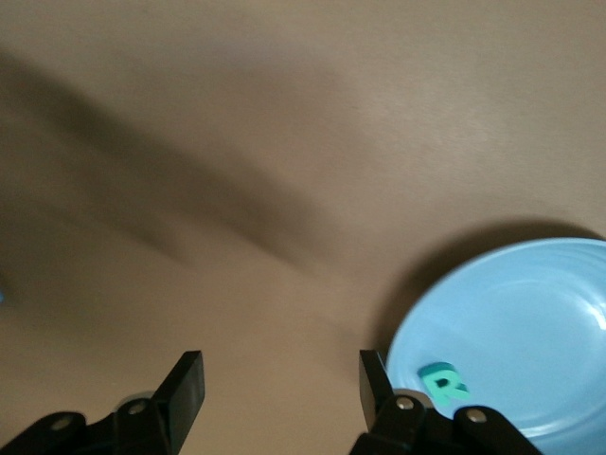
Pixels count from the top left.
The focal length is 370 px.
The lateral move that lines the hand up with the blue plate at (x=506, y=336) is 0.150 m to the right.
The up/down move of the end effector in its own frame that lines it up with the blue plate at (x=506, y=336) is 0.024 m down.
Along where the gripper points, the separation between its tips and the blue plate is 0.082 m.
